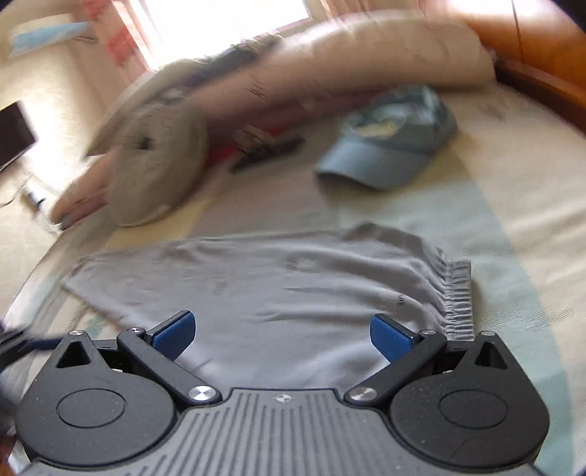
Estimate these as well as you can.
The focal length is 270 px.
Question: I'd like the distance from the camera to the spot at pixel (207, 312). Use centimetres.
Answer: Approx. 27.2 centimetres

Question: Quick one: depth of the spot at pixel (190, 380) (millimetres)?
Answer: Approx. 62 millimetres

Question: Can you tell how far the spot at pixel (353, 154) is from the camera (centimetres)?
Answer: Approx. 33.0 centimetres

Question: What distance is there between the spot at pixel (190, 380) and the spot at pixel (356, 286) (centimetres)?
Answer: Approx. 17.8 centimetres

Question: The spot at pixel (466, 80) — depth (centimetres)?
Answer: Approx. 41.9 centimetres

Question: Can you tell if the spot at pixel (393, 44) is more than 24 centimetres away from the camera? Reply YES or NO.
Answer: YES

